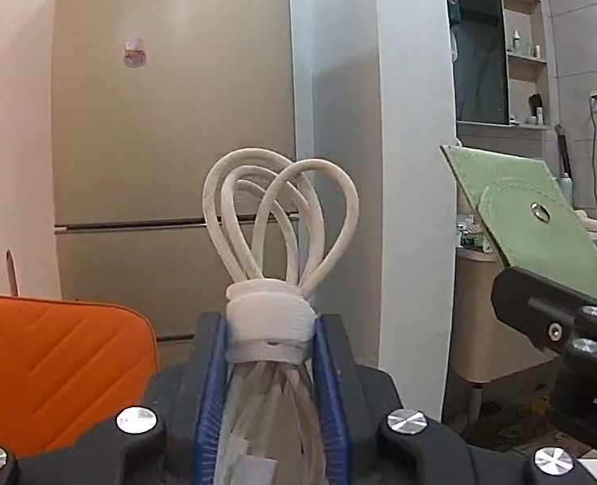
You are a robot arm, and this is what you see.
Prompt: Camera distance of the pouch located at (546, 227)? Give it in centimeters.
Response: 17.6 cm.

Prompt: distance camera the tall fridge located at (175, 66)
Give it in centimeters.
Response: 94.3 cm.

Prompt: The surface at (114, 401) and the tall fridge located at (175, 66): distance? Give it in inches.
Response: 26.9 in.

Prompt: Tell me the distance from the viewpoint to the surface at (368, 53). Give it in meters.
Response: 1.234 m.

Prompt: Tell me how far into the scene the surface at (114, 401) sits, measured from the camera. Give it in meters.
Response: 0.543 m.

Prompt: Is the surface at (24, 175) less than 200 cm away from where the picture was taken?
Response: Yep.

